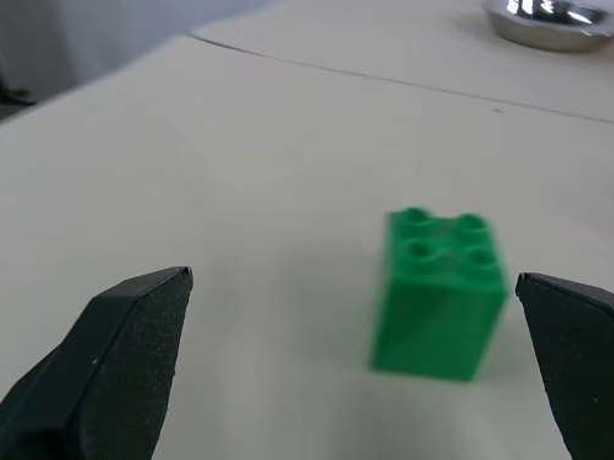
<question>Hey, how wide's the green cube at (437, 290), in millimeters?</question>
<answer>30 mm.</answer>
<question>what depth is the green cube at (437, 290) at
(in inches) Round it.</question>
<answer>5 in.</answer>
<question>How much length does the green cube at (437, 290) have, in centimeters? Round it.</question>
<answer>5 cm.</answer>
